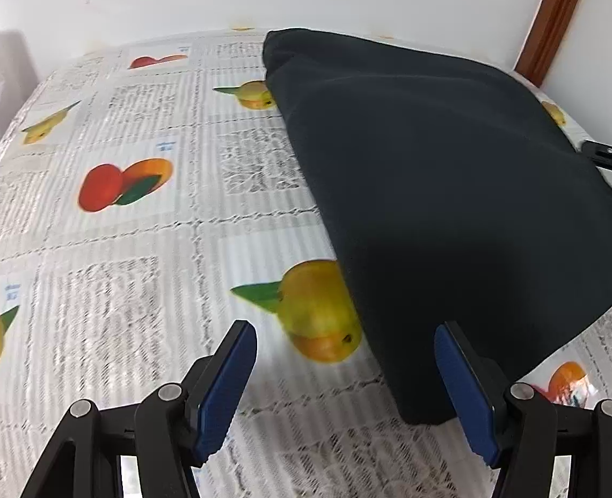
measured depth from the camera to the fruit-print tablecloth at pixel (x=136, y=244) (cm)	19
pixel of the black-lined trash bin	Not visible.
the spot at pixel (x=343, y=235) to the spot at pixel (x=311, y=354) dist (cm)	6
